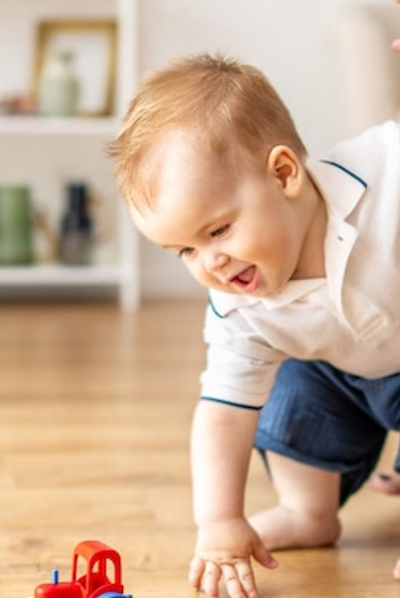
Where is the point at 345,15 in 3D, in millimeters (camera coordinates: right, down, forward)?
(327, -639, 3082)

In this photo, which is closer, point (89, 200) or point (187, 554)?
point (187, 554)

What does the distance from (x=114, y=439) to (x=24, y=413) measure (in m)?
0.21

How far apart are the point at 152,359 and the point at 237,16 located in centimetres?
144

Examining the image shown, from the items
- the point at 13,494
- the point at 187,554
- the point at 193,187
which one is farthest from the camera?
the point at 13,494

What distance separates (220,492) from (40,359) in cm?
129

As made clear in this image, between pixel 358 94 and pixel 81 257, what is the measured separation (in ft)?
2.64

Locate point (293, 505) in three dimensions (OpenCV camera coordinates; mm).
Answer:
(85, 189, 1258)

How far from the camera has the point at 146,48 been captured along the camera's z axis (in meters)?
3.53

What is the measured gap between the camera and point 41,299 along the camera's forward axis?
3.41m

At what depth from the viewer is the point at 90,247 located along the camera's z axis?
3.35m

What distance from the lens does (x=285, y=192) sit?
1.07 metres

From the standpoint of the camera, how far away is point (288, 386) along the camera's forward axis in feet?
4.20

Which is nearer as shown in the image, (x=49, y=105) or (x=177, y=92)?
(x=177, y=92)

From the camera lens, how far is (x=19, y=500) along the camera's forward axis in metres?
1.40

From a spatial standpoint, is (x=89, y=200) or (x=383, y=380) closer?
(x=383, y=380)

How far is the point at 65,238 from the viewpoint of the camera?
334 centimetres

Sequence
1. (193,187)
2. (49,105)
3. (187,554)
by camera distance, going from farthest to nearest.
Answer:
(49,105) > (187,554) > (193,187)

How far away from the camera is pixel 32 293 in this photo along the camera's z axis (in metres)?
3.47

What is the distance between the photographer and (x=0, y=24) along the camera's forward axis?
345 centimetres

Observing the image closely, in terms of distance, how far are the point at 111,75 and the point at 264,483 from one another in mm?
2119

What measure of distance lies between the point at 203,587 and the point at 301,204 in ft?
1.04

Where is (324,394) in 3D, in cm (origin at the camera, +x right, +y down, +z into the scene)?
(12, 9, 128)
